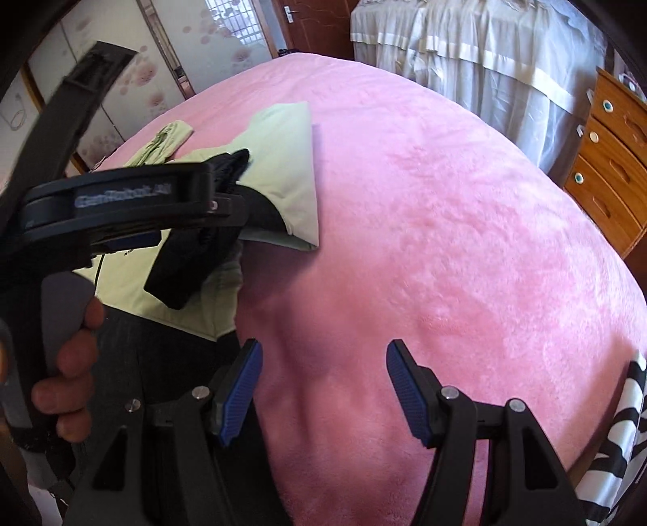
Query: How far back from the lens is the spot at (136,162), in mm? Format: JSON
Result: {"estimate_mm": 464}
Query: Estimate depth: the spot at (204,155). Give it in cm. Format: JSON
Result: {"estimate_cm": 34.7}
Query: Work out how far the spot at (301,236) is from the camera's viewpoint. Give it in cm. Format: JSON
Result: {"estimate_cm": 17.8}
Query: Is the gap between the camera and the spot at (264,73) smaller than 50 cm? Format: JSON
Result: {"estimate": false}
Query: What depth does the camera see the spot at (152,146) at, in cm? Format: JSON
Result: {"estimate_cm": 49.8}
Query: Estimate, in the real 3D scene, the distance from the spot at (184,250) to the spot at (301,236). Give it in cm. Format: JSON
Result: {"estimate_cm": 9.1}
